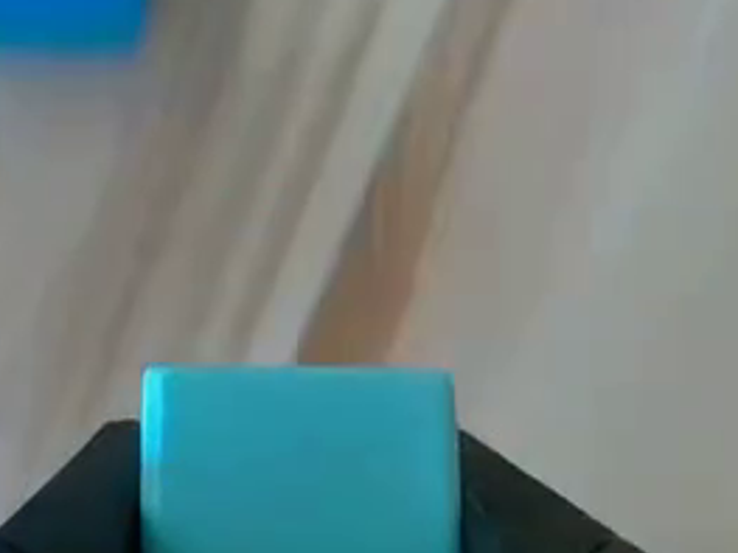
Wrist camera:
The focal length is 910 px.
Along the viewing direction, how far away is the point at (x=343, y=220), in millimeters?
159

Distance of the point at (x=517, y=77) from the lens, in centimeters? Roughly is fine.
16

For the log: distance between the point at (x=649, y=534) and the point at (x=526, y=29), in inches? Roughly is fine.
4

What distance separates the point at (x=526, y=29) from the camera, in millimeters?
161

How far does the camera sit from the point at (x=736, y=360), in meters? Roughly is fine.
0.18

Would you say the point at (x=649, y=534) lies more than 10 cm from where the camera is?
Yes.

